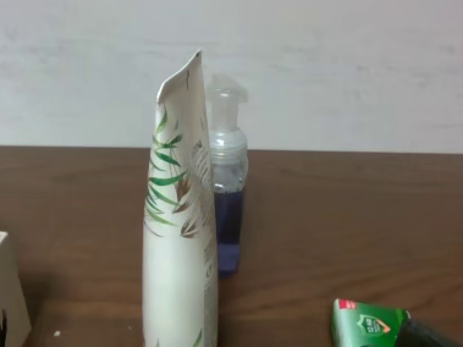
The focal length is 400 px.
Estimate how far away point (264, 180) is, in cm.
53.6
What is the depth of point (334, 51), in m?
0.55
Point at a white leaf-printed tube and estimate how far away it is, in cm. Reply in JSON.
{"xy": [180, 236], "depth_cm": 20.1}
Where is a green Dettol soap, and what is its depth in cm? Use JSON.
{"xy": [367, 323], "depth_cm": 29.0}
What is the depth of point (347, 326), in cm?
28.9
